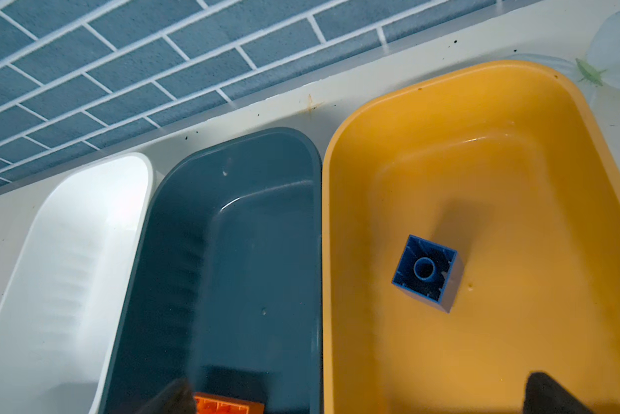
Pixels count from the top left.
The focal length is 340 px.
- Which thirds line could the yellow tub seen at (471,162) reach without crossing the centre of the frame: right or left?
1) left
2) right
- 2)
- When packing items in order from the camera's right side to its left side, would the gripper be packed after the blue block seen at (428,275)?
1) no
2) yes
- 2)
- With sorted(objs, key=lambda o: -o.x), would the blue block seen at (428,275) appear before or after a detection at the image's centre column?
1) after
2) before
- 2)
